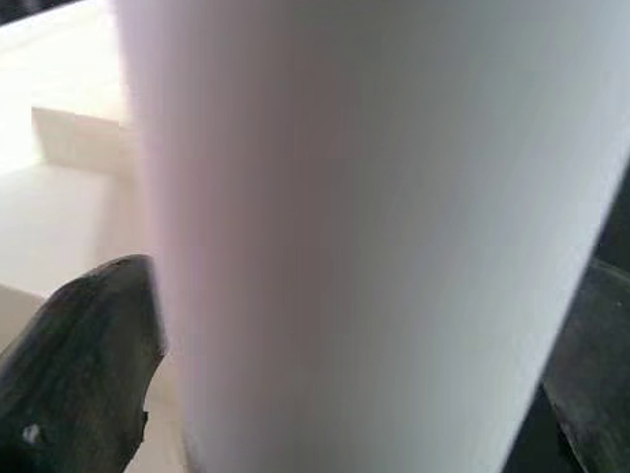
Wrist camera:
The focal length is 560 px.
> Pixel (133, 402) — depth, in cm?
7.2 centimeters
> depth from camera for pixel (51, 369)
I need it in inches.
2.4 inches
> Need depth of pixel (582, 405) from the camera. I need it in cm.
7.4 centimeters
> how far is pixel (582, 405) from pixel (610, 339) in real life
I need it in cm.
1.0 centimeters
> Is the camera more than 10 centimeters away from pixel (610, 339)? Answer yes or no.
No
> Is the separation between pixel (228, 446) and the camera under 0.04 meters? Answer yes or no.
No
